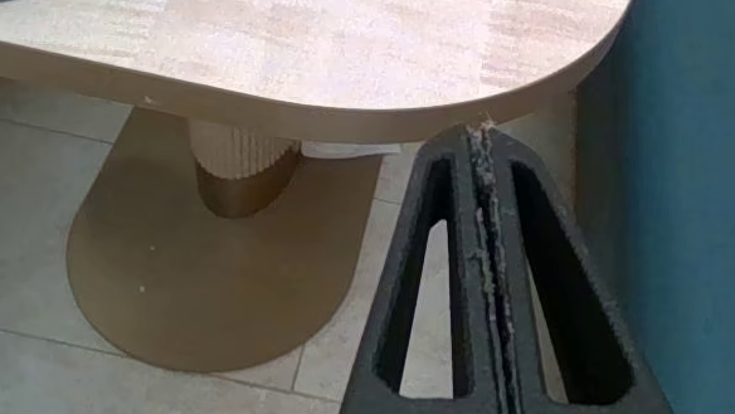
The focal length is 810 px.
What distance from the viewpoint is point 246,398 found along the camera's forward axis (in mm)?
943

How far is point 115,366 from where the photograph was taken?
3.145ft

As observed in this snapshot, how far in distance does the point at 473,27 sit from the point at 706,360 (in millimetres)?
354

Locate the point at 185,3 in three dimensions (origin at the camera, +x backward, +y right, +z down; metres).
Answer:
(-0.330, -0.074, -0.083)

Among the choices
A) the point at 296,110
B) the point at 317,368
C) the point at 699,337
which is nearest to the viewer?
the point at 296,110

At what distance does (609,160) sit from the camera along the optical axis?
2.524 feet

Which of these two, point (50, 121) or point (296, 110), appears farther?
point (50, 121)

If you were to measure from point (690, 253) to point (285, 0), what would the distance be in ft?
1.372

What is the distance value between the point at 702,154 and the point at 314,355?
20.50 inches

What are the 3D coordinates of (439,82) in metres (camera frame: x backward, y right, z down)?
(-0.315, 0.029, -0.049)

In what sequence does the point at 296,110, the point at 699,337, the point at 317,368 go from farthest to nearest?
1. the point at 317,368
2. the point at 699,337
3. the point at 296,110

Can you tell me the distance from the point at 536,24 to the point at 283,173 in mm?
787

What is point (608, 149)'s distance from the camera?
0.778 meters

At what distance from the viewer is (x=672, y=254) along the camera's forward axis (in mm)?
618

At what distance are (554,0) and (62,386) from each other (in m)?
0.788

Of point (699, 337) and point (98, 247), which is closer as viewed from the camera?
point (699, 337)

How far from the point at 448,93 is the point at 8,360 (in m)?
0.812

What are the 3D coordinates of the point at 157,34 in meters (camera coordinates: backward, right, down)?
(-0.316, -0.081, -0.067)

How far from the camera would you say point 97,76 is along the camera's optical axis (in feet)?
1.008

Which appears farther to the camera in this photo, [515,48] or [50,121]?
[50,121]

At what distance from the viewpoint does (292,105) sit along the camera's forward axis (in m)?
0.304

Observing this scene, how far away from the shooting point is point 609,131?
0.792 m

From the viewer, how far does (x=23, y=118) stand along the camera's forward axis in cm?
116.8
